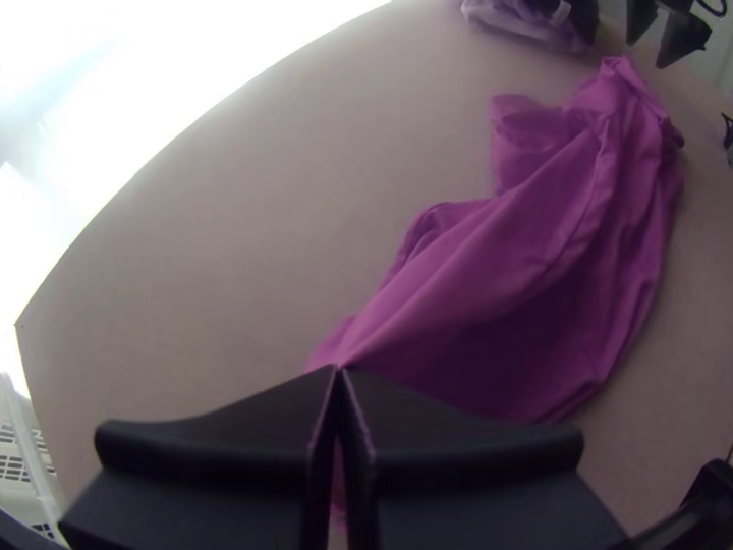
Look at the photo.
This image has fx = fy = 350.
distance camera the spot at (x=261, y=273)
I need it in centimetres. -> 30.1 centimetres.
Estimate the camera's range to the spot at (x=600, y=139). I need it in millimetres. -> Roughly 258 millimetres from the viewpoint.
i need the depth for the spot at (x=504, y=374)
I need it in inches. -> 8.5 inches or so.
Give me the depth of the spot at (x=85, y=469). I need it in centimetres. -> Roughly 23.1 centimetres from the viewpoint.
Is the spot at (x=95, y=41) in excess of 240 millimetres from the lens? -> yes
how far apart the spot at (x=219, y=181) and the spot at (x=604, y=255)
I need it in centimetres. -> That's roughly 38.5 centimetres.
